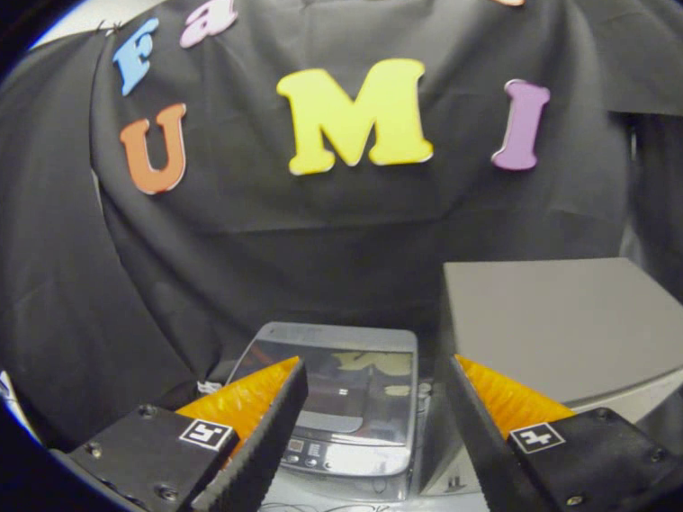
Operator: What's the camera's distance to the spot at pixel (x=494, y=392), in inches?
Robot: 4.0 inches
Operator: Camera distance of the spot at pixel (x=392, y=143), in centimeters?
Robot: 52.9 centimeters
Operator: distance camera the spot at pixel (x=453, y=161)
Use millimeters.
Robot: 538 millimeters
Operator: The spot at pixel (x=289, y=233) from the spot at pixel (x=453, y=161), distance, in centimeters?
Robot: 40.9 centimeters
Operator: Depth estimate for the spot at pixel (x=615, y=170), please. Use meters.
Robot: 0.431 meters
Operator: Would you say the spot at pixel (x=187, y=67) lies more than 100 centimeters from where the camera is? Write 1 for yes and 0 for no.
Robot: 0
